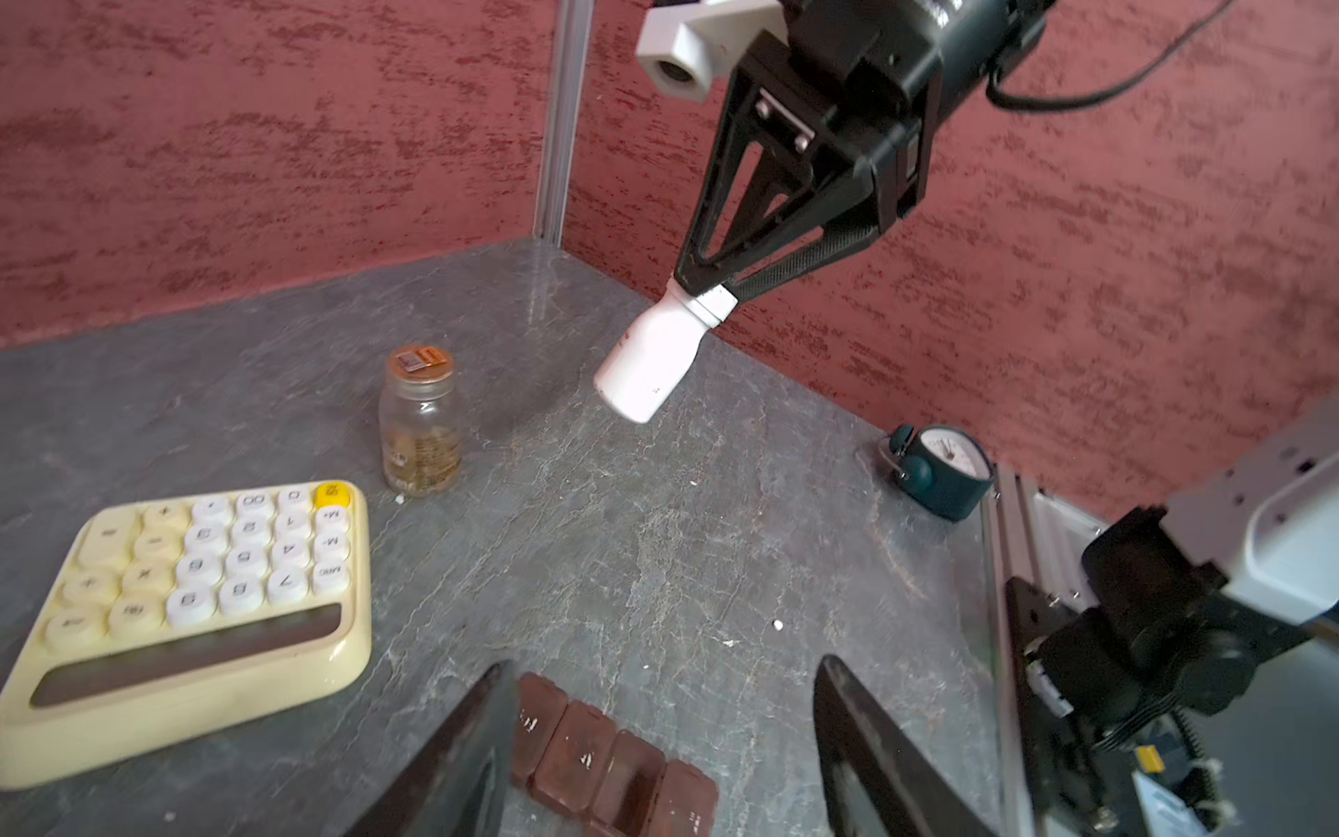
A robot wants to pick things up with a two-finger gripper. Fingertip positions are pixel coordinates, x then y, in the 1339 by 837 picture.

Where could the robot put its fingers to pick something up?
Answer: [[361, 407], [477, 405]]

